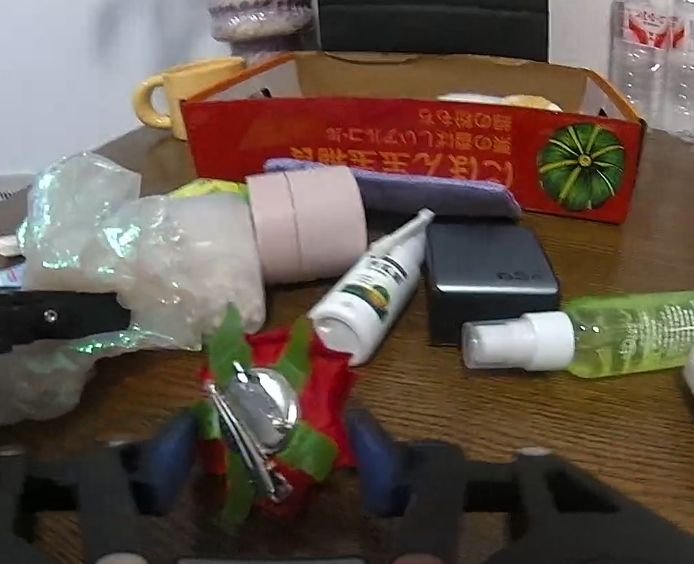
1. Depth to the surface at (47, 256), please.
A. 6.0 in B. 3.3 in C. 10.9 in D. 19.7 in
A
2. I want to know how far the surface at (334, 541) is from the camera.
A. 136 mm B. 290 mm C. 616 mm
A
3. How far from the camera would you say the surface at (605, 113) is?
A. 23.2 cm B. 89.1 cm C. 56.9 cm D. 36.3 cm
D
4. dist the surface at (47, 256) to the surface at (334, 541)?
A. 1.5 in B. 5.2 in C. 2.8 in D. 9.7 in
B
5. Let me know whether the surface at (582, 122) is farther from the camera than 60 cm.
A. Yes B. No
B
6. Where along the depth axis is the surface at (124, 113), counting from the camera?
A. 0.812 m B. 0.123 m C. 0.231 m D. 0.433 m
A
